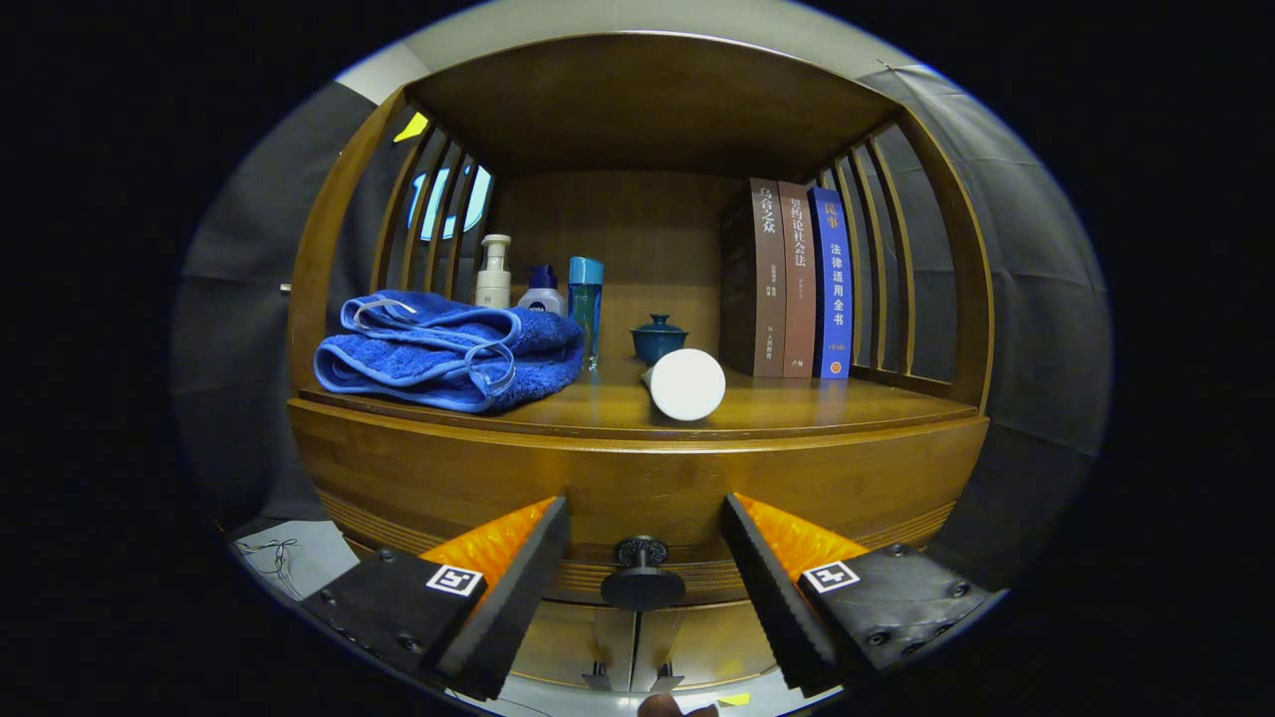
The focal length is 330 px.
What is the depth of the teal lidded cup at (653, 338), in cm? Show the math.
Real size ≈ 5.8 cm
Endpoints: (634, 350), (676, 326)
Size in pixels = √((676 − 634)² + (350 − 326)²) = 48 px
Depth = focal length × real size / size in pixels = 330 × 5.8 / 48 = 39.9 cm
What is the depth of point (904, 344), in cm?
25.3
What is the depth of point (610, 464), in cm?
13.3
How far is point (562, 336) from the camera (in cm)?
25.6
